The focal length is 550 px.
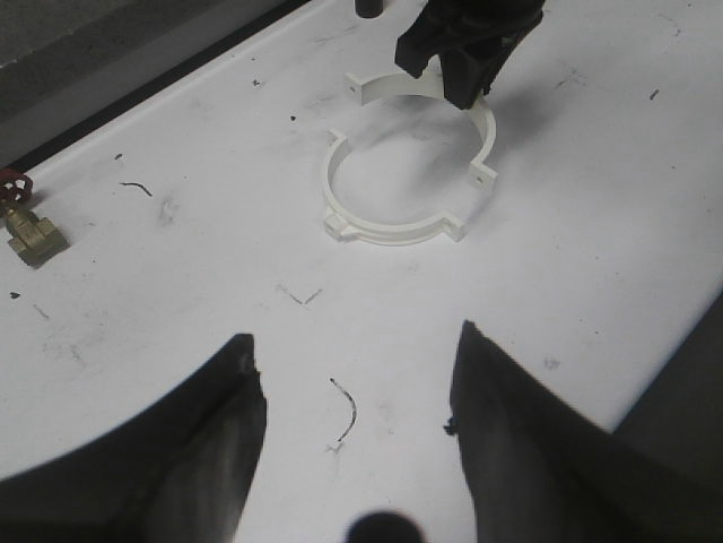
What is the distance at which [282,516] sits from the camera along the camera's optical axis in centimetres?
33.3

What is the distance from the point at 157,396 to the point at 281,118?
0.877 feet

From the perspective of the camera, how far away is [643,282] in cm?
40.3

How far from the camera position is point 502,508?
0.295 feet

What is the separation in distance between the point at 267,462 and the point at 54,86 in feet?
1.164

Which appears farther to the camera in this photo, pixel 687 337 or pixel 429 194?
pixel 429 194

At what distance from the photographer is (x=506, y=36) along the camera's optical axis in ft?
1.173

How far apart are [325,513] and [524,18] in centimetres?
32.4

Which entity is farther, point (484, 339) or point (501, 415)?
point (484, 339)

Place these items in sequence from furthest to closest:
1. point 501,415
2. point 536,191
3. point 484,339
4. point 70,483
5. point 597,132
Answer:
point 597,132
point 536,191
point 484,339
point 501,415
point 70,483

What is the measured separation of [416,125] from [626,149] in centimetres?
17.9

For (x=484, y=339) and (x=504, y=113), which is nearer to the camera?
(x=484, y=339)

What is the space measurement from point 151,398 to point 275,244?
0.141 meters

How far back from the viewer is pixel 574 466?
0.231 ft

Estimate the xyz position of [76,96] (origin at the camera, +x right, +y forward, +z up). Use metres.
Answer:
(-0.252, 0.491, 0.131)

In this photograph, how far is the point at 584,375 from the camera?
1.210ft

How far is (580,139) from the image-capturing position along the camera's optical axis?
1.577 feet

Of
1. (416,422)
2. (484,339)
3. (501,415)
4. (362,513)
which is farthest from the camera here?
(416,422)

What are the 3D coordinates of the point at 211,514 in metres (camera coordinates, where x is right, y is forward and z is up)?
(-0.023, 0.085, -0.040)

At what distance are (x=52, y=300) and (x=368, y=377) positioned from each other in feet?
0.812

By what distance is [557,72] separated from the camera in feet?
1.732

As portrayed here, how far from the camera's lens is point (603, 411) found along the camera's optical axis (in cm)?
35.6

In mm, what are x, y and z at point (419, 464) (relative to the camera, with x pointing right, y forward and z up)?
(35, 344, -135)
